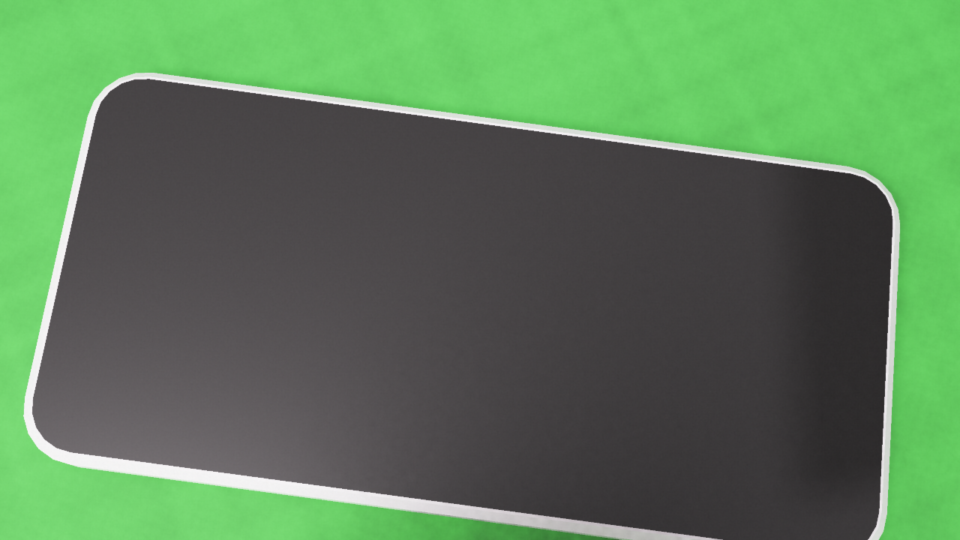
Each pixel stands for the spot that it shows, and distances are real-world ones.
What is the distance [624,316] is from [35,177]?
0.381ft

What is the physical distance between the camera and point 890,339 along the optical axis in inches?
8.94

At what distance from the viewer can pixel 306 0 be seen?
248 millimetres

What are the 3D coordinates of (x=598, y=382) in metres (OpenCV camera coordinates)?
(0.022, 0.020, 0.223)

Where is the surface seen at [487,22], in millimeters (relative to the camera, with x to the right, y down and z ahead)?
(2, -50, 248)

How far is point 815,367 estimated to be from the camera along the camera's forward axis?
225 millimetres

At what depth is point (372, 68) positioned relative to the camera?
0.245 meters

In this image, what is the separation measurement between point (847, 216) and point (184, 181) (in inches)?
4.93

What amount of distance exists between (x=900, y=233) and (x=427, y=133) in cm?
9.5

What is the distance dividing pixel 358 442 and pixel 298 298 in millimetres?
29

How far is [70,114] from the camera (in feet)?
0.789

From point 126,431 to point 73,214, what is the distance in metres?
0.042

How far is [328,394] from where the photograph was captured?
0.220m

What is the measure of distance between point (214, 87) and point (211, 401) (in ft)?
0.198

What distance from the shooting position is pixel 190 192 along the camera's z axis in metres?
0.229

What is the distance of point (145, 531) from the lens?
8.72 inches

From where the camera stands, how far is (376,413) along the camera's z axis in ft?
0.721

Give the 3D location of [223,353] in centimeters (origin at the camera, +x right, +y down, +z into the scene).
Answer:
(-4.6, 1.5, 22.2)
